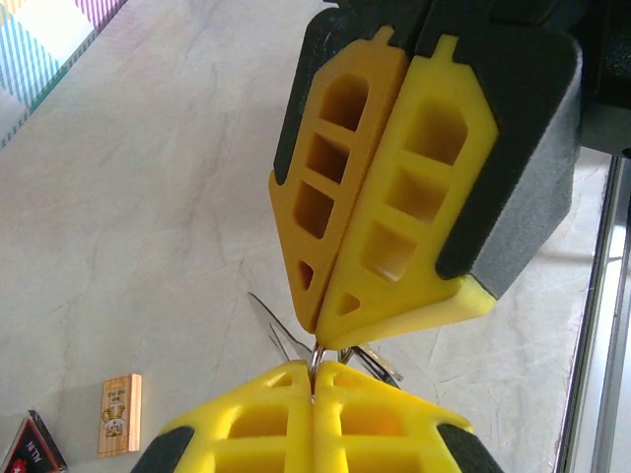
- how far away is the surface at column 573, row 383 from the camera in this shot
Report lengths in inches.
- The surface at column 573, row 383 sits about 10.6 inches away.
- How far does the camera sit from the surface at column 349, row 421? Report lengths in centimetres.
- Somewhere near 7.3 centimetres.
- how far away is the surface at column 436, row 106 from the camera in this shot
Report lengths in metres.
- 0.067 metres or so.
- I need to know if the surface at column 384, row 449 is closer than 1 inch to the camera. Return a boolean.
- False
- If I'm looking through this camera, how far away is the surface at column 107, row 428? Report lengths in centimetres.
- Around 31.1 centimetres.
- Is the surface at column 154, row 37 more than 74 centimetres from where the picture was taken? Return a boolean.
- False
